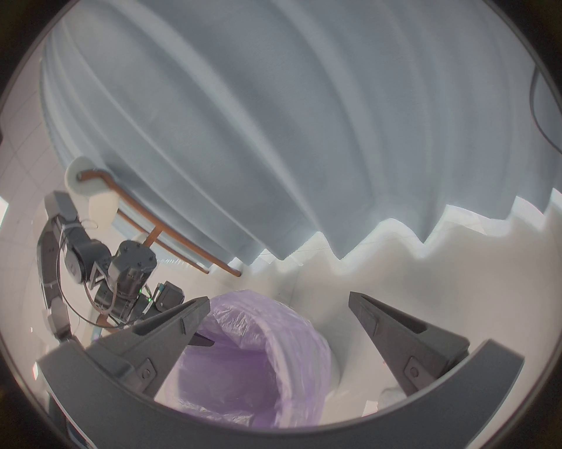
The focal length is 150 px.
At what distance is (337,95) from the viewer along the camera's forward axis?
193 millimetres

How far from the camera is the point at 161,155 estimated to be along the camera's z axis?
266 millimetres

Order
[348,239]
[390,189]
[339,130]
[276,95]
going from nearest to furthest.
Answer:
[276,95], [339,130], [390,189], [348,239]

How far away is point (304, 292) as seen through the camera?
1.367 feet

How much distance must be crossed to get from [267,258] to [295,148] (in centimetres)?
44.6

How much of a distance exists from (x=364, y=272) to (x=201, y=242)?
0.56 metres

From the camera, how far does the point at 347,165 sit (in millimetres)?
264

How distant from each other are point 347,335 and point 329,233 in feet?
0.79

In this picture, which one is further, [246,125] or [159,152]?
[159,152]

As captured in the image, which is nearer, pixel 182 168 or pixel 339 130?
pixel 339 130

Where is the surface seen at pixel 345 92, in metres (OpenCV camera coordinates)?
(0.103, -0.213, 0.183)

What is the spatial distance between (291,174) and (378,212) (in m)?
0.26

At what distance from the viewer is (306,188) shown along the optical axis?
0.26 m

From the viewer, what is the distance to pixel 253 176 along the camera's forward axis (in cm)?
36.0

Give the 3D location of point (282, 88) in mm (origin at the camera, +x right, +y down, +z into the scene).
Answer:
(1, -199, 173)

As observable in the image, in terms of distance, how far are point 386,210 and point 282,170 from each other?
0.947ft

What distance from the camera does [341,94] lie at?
7.46 inches

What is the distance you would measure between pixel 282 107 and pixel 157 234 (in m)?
0.56

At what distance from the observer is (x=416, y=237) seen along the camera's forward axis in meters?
0.31

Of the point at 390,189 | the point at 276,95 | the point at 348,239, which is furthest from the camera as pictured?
the point at 348,239

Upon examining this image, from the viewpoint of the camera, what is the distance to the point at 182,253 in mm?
753

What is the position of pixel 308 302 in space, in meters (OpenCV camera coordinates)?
(0.074, 0.214, 0.390)
